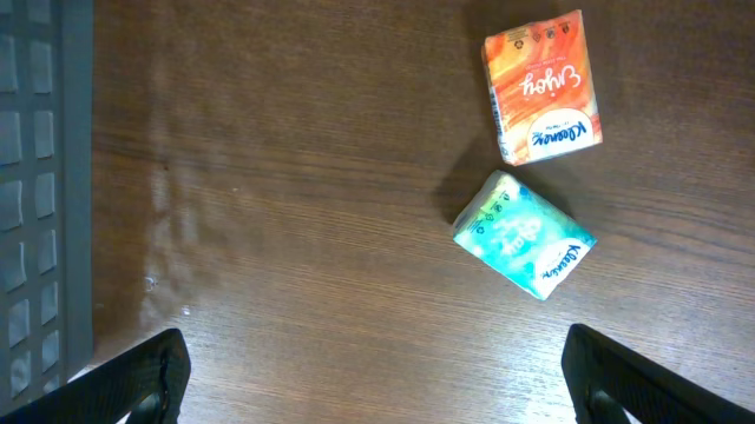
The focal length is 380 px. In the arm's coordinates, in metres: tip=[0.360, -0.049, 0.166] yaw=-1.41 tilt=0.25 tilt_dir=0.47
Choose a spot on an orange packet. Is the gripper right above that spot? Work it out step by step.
Orange packet: at (536, 59)
Going straight down, the gripper lands at: (397, 206)
Error right in the picture ≈ 0.076 m
Error up in the picture ≈ 0.091 m
Picture right, in the arm's axes = (cos(yaw), sin(yaw)) = (cos(-1.41), sin(-1.41)) = (0.160, -0.987)
Picture up, in the arm's axes = (-sin(yaw), cos(yaw)) = (0.987, 0.160)
Move = error right × picture right + error up × picture up = 0.076 × (0.160, -0.987) + 0.091 × (0.987, 0.160) = (0.102, -0.060) m
Goal = tip + move = (0.360, -0.049) + (0.102, -0.060) = (0.462, -0.109) m
Distance to move = √(0.102² + (-0.060)²) = 0.118 m
Lined up (within 0.02 m)? 0.118 ≥ 0.02, so no
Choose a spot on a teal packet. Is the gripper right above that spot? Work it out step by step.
Teal packet: at (512, 229)
Going straight down, the gripper lands at: (397, 206)
Error right in the picture ≈ 0.071 m
Error up in the picture ≈ -0.006 m
Picture right, in the arm's axes = (cos(yaw), sin(yaw)) = (cos(-1.41), sin(-1.41)) = (0.160, -0.987)
Picture up, in the arm's axes = (-sin(yaw), cos(yaw)) = (0.987, 0.160)
Move = error right × picture right + error up × picture up = 0.071 × (0.160, -0.987) + (-0.006) × (0.987, 0.160) = (0.005, -0.071) m
Goal = tip + move = (0.360, -0.049) + (0.005, -0.071) = (0.365, -0.120) m
Distance to move = √(0.005² + (-0.071)²) = 0.071 m
Lined up (within 0.02 m)? 0.071 ≥ 0.02, so no
